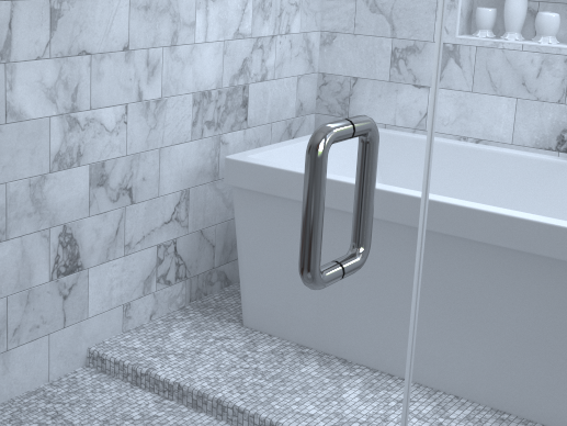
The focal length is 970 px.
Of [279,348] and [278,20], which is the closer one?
[279,348]

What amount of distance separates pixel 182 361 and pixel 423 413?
3.06ft

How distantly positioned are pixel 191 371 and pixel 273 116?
1.54 meters

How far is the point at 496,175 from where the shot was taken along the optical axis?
4.73 metres

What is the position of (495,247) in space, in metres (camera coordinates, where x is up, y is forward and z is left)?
(-0.13, 4.02, -0.84)

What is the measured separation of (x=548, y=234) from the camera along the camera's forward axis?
13.1 ft

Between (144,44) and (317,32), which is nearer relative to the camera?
(144,44)

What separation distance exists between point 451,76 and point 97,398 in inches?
94.7

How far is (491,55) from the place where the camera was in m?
4.90

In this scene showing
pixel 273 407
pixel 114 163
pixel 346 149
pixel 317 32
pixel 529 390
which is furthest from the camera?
pixel 317 32

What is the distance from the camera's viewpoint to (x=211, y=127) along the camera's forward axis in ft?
14.9

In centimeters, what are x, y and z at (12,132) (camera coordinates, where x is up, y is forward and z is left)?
(33, 394, 112)

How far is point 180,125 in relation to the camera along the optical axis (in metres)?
4.41

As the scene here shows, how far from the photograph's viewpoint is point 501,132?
482cm

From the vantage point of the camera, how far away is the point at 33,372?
378 cm

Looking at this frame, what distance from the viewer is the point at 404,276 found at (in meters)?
4.03

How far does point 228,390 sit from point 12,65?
1.63 m

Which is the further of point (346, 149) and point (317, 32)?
point (317, 32)

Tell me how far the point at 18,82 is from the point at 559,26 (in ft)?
8.80

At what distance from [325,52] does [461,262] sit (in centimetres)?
159

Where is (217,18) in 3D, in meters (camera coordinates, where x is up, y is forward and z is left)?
(0.94, 4.66, 0.32)

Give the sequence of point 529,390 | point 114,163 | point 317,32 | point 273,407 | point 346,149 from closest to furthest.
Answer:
point 273,407
point 529,390
point 114,163
point 346,149
point 317,32

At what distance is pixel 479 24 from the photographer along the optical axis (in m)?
4.96
